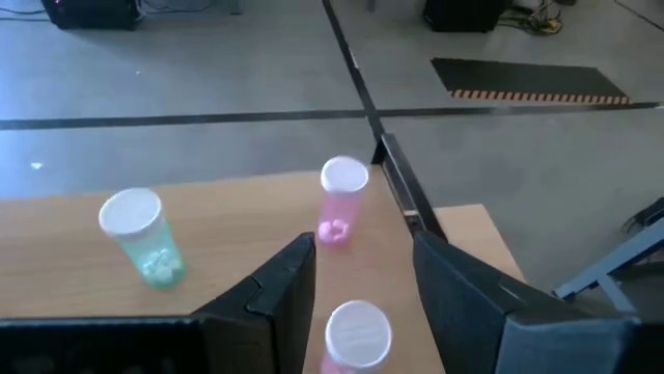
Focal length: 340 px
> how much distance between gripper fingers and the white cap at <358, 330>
The straight-line distance between the gripper tips and the white cap at <358, 330> is 46 mm.
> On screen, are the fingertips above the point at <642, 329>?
Yes.
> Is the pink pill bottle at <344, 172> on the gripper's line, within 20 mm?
Yes
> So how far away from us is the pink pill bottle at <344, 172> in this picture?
From the look of it, the pink pill bottle at <344, 172> is 190 mm from the camera.
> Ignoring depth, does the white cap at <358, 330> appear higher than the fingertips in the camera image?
No.
